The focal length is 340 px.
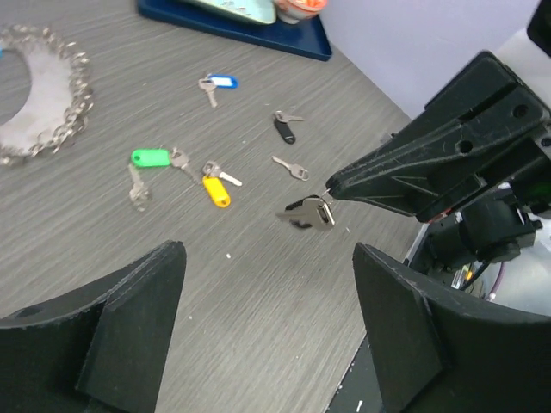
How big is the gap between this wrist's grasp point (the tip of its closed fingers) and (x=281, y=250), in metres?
0.275

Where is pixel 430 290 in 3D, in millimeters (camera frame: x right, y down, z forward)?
(41, 22, 90)

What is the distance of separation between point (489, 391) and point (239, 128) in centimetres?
45.8

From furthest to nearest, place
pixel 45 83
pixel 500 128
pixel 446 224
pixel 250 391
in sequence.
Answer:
pixel 446 224 > pixel 45 83 > pixel 250 391 > pixel 500 128

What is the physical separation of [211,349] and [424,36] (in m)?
0.651

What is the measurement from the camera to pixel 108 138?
1.285ft

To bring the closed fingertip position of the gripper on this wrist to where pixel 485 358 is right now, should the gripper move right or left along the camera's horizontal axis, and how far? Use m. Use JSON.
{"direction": "right", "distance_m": 0.040}

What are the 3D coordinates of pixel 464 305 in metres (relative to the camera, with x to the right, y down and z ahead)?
(0.044, 0.023, 0.079)

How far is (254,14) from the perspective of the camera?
0.608 m

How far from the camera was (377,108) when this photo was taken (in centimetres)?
66.4

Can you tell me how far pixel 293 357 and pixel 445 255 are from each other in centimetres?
28.5

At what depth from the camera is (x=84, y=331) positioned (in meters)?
0.069

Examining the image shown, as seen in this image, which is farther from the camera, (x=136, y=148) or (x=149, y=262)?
(x=136, y=148)

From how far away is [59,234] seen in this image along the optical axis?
324mm

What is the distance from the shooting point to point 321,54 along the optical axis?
643mm

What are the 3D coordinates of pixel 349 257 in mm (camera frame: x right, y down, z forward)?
(101, 68, 462)

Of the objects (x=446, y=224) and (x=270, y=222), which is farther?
(x=446, y=224)

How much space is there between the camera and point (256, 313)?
0.371m

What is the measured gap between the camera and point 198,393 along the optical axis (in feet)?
1.025

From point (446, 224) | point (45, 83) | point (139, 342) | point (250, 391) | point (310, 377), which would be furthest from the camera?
point (446, 224)

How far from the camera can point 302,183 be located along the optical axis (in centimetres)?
48.8

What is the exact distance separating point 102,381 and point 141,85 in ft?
1.454

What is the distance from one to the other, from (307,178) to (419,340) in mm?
419

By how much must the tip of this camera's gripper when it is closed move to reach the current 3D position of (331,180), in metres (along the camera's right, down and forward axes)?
(0.037, -0.035, 0.060)

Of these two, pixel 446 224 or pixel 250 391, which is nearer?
pixel 250 391

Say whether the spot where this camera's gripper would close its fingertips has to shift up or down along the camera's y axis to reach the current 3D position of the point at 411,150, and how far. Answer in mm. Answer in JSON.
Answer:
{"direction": "up", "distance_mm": 53}

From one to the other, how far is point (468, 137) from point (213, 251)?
277 mm
